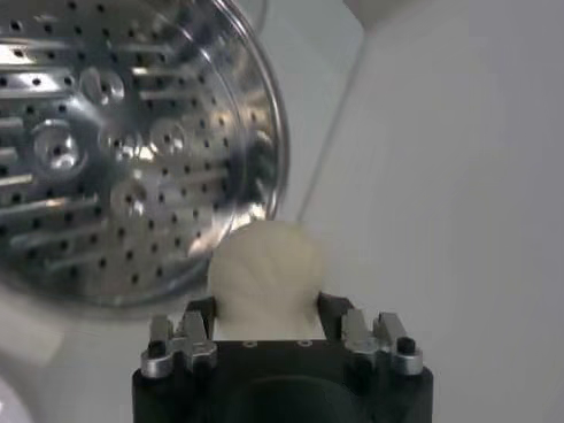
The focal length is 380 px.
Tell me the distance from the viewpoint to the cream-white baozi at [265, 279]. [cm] Roughly 22.5 cm
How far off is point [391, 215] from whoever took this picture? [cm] Roughly 51.6 cm
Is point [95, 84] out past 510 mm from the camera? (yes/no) No
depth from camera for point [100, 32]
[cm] Roughly 33.5 cm
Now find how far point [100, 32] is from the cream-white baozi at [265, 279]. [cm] Roughly 27.9 cm
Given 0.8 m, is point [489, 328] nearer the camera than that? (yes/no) Yes
